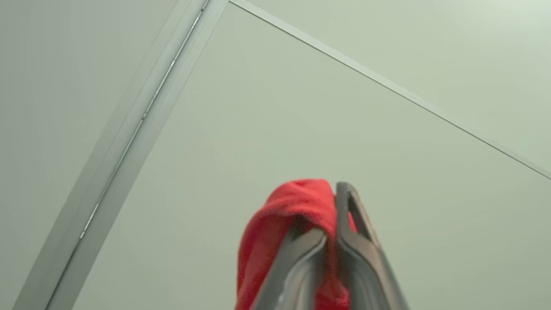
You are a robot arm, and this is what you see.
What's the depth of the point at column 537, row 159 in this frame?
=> Approximately 66.0 cm.
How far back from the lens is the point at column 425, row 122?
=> Approximately 61.7 cm.
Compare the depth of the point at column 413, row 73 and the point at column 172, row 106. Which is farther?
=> The point at column 413, row 73.
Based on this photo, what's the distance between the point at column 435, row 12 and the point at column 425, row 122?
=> Approximately 24.8 cm.
